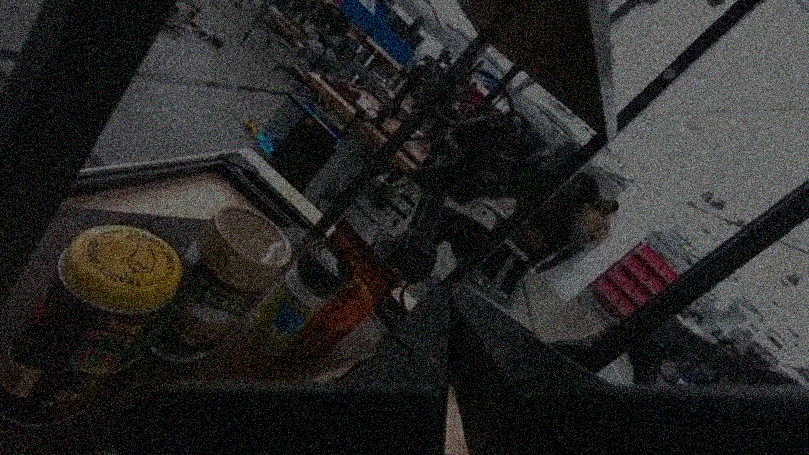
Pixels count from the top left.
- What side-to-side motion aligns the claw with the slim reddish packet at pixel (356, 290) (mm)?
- Maybe 68 mm to the left.
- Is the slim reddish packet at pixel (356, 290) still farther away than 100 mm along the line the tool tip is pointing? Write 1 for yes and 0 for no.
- 1
